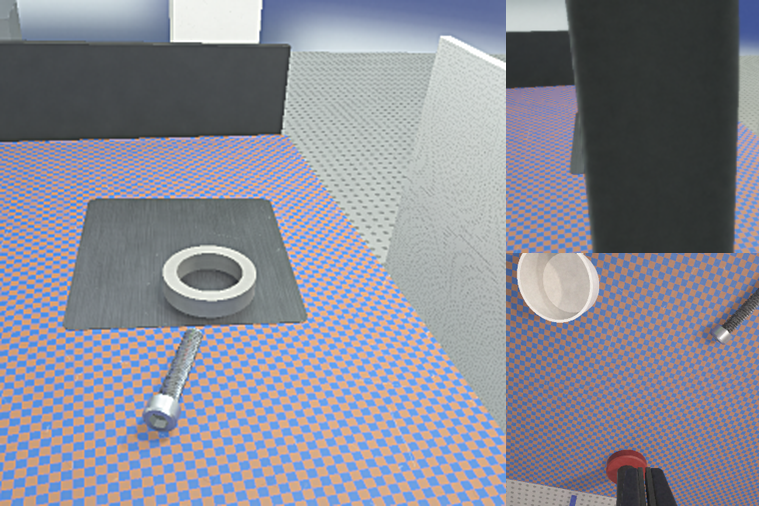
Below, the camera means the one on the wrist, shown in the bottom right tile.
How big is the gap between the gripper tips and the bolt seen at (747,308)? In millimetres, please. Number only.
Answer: 328
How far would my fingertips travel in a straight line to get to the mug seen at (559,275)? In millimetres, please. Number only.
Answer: 319
